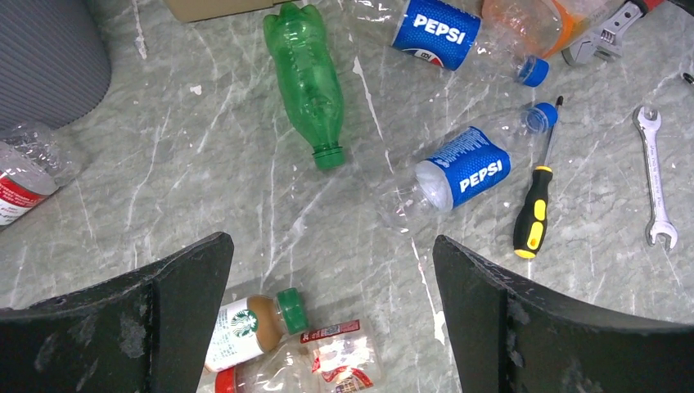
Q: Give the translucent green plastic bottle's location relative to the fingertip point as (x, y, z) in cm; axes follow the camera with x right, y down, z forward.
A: [-4.2, -17.8, 18.2]
